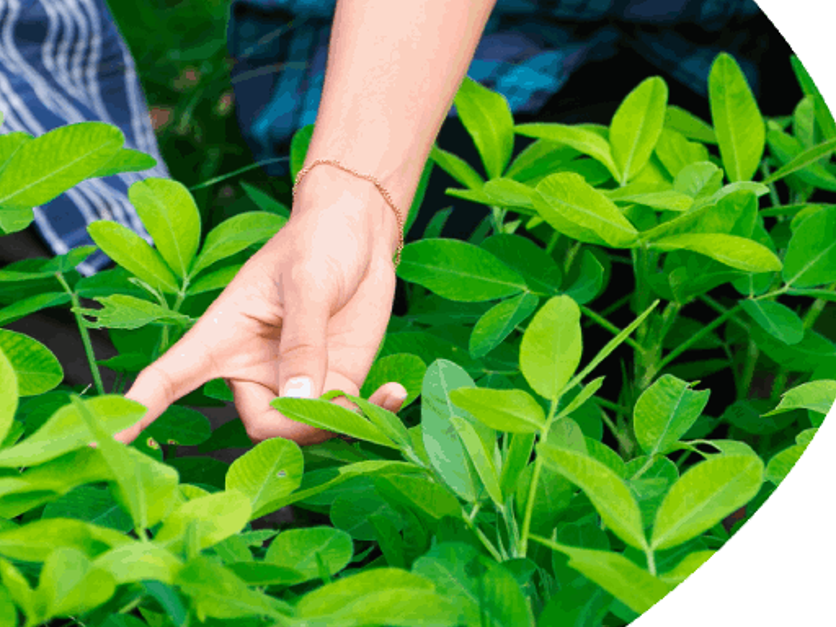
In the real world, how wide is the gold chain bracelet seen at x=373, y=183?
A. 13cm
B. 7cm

B.

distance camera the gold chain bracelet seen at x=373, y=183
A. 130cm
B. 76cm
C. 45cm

A.

